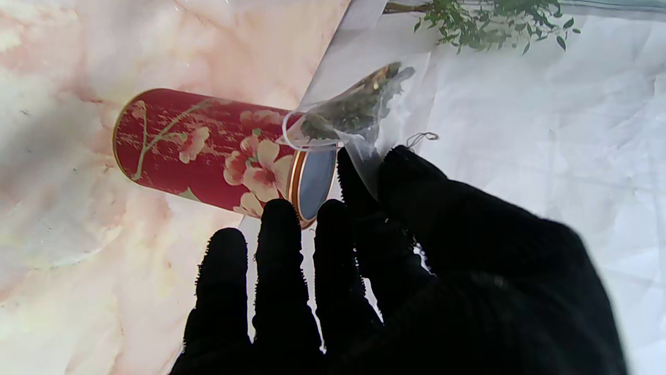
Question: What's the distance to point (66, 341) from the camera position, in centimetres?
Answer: approximately 24.7 cm

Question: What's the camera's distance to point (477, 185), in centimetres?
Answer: approximately 42.1 cm

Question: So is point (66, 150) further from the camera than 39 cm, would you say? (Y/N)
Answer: N

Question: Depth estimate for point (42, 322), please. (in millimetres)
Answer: approximately 227 mm

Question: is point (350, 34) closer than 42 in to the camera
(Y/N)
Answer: Y

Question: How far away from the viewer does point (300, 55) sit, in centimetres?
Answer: approximately 55.8 cm

